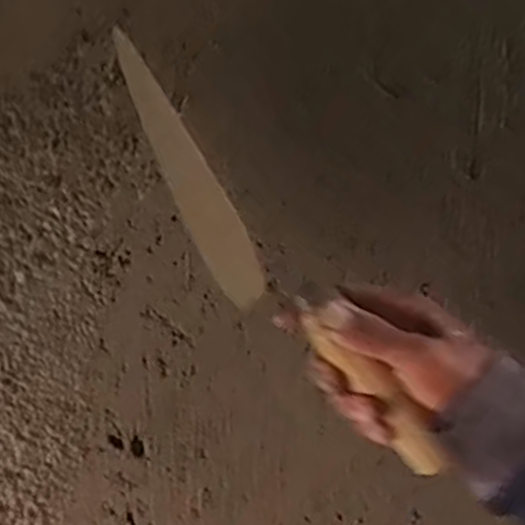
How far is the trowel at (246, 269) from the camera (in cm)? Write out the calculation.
Edges: (116, 51), (446, 469)
True size ≈ 31.4 cm
Size in the image = √((446 - 116)² + (469 - 51)²) = 533 px
Focal length ≈ 740 px
Distance = focal length × true size / size in the image = 740 × 31.4 / 533 = 43.6 cm
